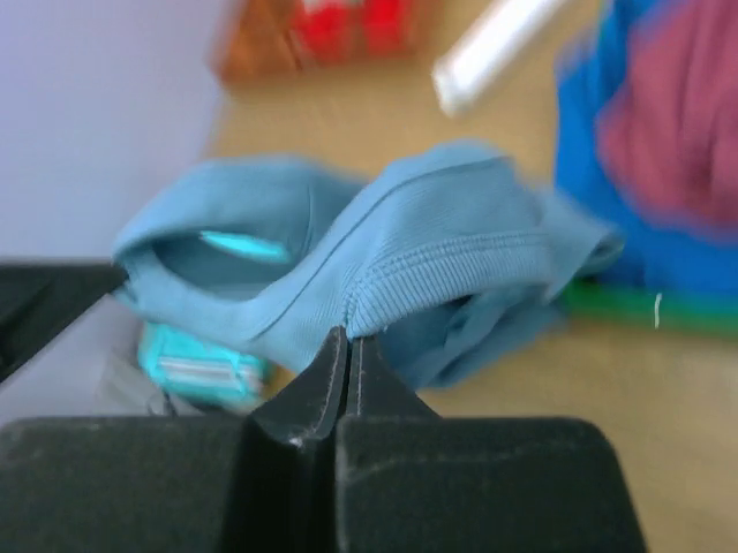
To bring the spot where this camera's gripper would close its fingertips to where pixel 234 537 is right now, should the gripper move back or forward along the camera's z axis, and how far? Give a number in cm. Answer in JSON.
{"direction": "back", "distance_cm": 11.4}

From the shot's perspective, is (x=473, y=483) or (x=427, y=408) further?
(x=427, y=408)

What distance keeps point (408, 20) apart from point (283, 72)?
205 millimetres

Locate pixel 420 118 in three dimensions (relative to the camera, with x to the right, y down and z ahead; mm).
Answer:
(53, -176, 494)

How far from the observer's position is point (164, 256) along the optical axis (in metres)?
0.257

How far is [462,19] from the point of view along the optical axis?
494 mm

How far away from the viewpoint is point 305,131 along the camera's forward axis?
59.6 cm

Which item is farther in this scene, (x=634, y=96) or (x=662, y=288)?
(x=634, y=96)

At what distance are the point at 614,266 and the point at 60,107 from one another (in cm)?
68.2

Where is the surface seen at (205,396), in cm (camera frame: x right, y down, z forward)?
(-20.0, 14.2, 54.2)

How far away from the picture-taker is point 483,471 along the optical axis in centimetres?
3.2

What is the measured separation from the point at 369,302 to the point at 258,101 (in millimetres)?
627

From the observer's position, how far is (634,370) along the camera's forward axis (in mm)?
327

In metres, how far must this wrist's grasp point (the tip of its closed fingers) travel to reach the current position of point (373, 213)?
0.044

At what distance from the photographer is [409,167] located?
0.542 feet

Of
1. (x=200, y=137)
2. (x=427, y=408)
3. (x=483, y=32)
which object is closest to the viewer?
(x=427, y=408)

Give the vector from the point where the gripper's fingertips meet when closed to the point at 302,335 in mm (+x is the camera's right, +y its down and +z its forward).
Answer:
(-20, 2, 20)

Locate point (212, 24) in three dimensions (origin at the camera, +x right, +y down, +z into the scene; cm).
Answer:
(-26.0, -41.5, 73.1)

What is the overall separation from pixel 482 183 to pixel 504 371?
251 mm

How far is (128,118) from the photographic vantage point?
2.164 ft

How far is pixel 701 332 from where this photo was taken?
310mm

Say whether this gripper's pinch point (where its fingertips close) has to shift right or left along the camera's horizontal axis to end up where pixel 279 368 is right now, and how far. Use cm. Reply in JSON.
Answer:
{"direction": "left", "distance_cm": 9.9}

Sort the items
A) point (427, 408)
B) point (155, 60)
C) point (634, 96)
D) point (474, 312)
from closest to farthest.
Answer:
point (427, 408) → point (474, 312) → point (634, 96) → point (155, 60)

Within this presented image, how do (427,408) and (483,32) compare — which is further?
(483,32)

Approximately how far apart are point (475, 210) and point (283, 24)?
1.964 feet

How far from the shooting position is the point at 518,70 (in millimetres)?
440

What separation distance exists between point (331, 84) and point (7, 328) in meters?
0.472
